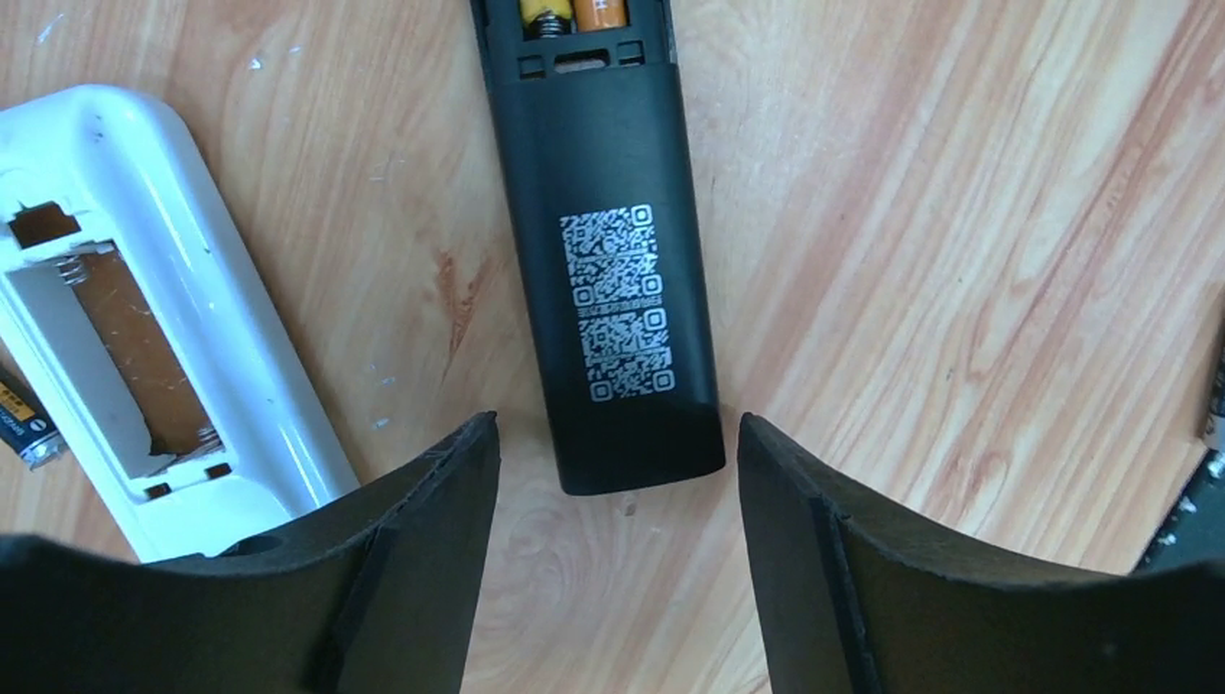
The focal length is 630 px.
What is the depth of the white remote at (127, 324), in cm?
12.2
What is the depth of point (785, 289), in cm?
15.0
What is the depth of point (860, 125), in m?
0.143
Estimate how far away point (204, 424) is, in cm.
13.8
